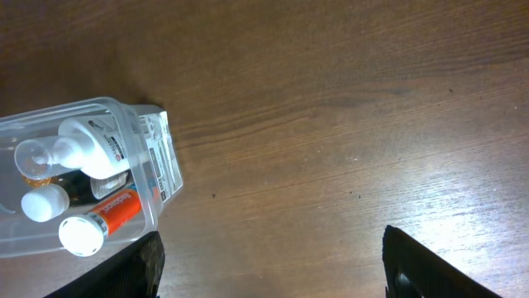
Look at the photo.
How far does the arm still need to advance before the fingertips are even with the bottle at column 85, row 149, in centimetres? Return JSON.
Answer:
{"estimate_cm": 13.0}
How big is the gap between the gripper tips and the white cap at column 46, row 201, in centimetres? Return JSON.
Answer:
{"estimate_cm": 23.2}
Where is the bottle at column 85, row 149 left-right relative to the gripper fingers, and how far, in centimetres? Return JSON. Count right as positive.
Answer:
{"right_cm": -14.9}
